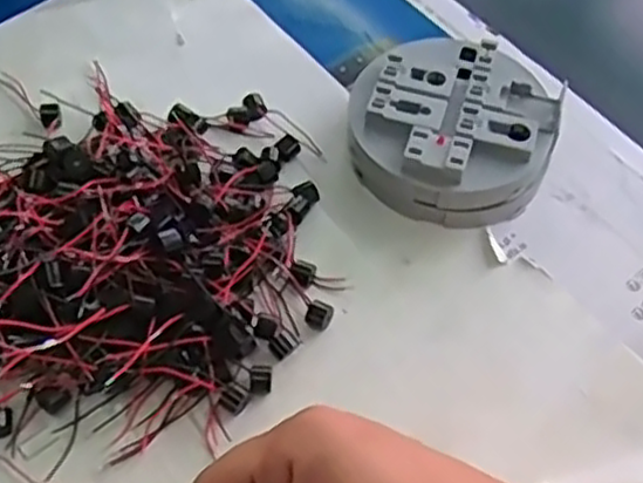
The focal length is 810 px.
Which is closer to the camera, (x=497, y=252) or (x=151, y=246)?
(x=151, y=246)

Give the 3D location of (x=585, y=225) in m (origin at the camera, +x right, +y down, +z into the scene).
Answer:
(0.134, -0.008, 0.411)

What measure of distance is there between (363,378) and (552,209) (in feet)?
0.454

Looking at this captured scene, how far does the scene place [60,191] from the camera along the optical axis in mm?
371

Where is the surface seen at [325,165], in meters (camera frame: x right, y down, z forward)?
(0.002, -0.039, 0.424)

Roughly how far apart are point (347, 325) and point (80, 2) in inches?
10.10

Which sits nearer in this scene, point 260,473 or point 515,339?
point 260,473

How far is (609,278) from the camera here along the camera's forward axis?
395mm

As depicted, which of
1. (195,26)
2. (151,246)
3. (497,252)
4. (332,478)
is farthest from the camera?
(195,26)

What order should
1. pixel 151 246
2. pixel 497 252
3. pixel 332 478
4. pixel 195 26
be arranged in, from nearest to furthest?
pixel 332 478 < pixel 151 246 < pixel 497 252 < pixel 195 26

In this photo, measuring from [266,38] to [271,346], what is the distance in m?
0.201

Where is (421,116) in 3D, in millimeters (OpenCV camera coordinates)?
(49, -61, 400)

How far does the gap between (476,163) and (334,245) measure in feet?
0.258

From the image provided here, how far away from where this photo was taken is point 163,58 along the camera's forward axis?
468 millimetres

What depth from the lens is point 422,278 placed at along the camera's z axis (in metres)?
0.390

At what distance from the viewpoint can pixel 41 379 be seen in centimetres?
34.5

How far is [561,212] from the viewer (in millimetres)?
417

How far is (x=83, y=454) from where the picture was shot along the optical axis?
334 mm

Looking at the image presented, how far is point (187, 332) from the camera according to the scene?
0.348 metres

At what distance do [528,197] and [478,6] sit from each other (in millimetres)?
1310

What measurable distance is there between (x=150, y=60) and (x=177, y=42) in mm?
20

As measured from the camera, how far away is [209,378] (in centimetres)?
34.5

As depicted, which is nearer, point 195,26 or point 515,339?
point 515,339
